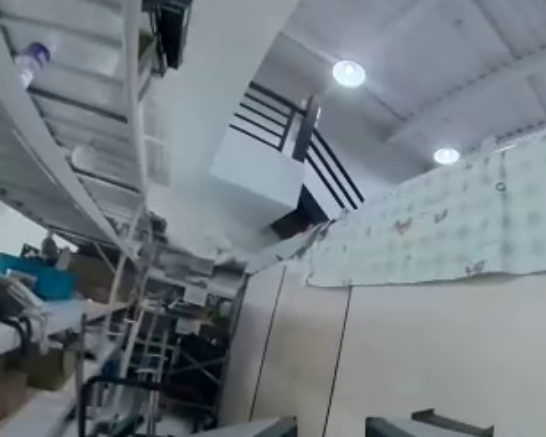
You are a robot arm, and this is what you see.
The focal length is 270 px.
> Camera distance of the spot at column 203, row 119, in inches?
85.7 in
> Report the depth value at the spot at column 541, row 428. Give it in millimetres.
253 mm
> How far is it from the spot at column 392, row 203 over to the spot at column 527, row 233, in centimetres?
56.6 cm
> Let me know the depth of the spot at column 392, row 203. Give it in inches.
39.9 in
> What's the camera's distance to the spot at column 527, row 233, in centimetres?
46.7 cm
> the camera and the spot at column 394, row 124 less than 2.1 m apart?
nope
